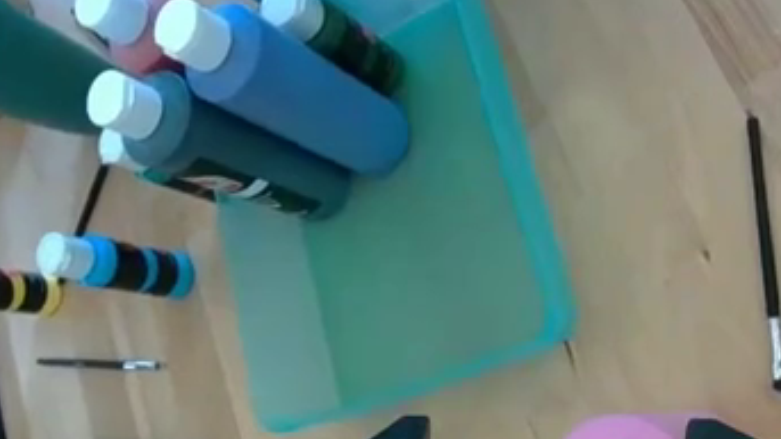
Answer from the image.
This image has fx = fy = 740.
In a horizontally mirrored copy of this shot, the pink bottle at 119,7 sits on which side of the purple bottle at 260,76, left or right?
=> right
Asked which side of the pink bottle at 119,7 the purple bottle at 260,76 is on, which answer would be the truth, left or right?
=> right
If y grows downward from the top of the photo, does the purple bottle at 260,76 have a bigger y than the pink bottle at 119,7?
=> yes
